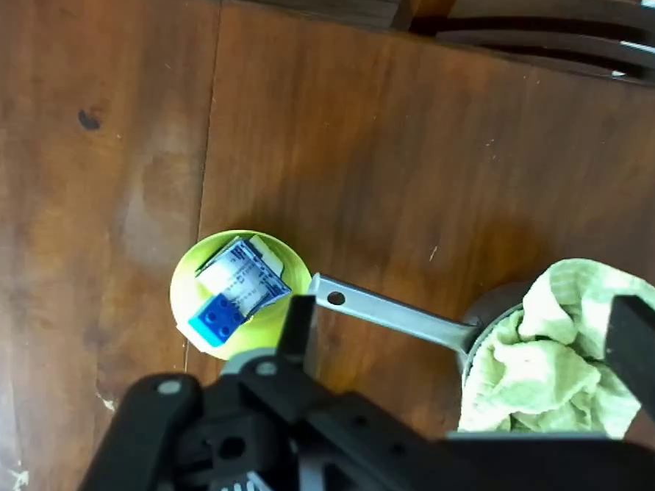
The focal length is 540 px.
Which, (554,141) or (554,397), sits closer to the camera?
(554,397)

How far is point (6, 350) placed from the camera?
51.8 centimetres

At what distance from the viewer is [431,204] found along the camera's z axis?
49.4cm

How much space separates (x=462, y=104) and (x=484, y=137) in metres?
0.036

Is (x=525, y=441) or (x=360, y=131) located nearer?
(x=525, y=441)

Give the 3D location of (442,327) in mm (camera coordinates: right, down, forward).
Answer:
(94, 67, 436)

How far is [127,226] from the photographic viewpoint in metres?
0.491

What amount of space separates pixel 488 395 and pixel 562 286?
10.7 centimetres

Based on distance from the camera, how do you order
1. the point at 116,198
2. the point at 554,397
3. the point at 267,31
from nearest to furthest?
the point at 554,397 → the point at 267,31 → the point at 116,198

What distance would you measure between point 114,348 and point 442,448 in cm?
49.3

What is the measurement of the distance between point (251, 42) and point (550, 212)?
1.013 feet

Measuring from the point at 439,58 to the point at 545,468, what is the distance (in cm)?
42.9

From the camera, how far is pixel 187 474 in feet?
0.357

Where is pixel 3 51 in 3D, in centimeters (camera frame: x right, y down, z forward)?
(-25.9, -15.6, 45.2)

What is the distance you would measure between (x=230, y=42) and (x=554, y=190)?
1.041 feet

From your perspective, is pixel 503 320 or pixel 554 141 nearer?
pixel 503 320

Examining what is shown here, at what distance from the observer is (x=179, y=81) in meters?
0.461

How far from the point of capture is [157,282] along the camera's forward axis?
505 millimetres

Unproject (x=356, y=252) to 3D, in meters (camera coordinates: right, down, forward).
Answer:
(0.028, 0.007, 0.503)

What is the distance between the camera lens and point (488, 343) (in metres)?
0.439

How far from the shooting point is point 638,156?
0.489 metres

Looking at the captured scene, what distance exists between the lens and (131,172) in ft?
1.572

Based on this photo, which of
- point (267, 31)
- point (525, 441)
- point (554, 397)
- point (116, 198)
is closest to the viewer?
point (525, 441)
